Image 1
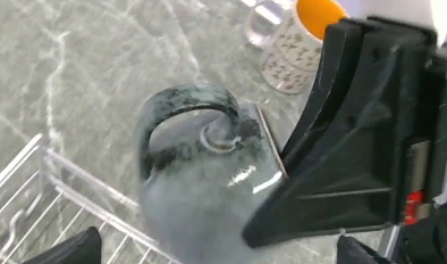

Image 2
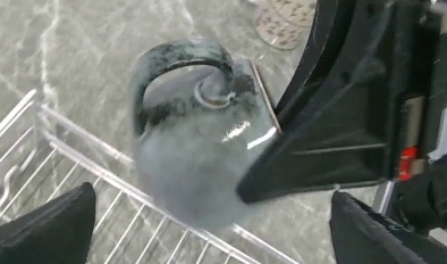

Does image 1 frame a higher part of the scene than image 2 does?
yes
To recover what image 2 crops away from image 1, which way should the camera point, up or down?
up
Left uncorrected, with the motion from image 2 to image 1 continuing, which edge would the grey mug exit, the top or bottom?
bottom
